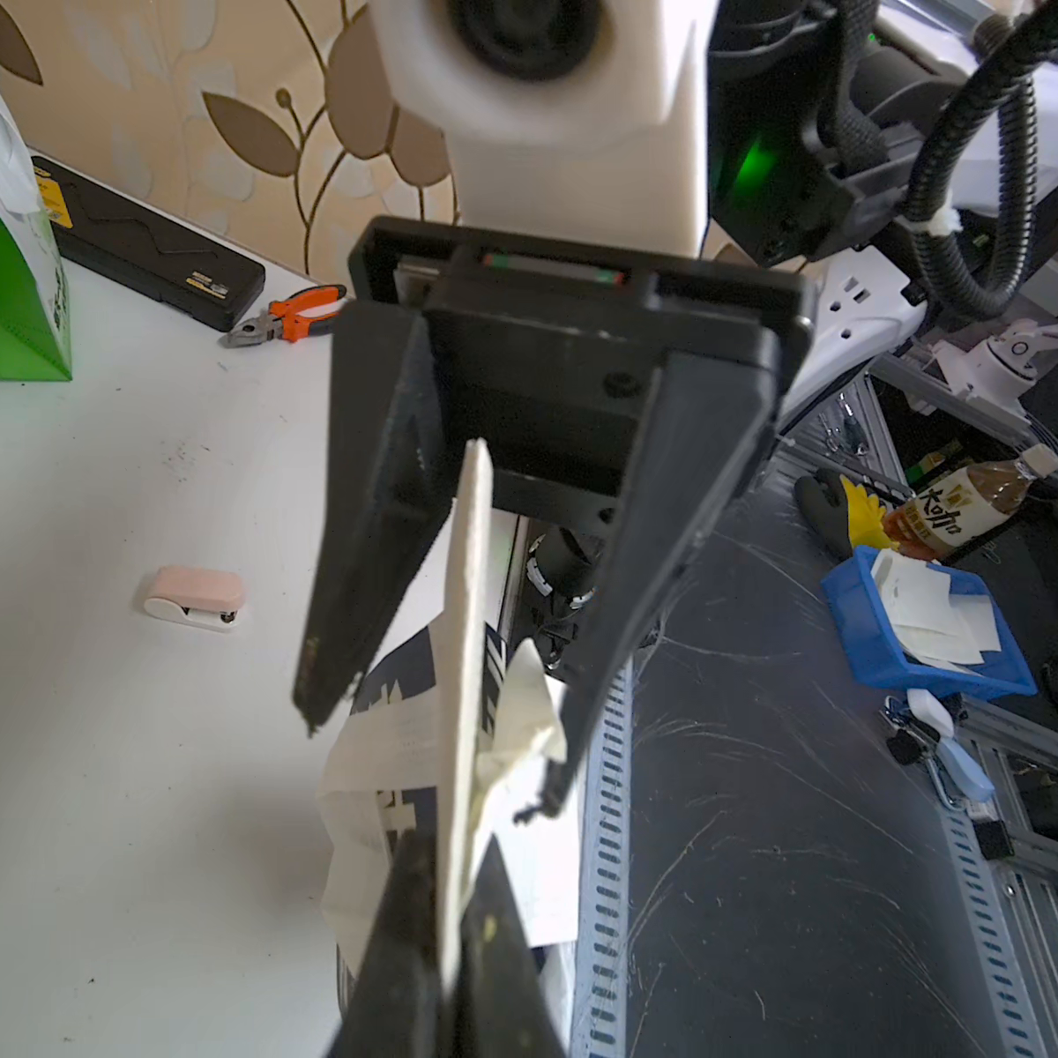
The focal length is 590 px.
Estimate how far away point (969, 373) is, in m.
1.034
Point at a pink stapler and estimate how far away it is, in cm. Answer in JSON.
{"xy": [196, 601], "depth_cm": 41.6}
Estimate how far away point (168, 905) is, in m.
0.335
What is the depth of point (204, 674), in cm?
40.5
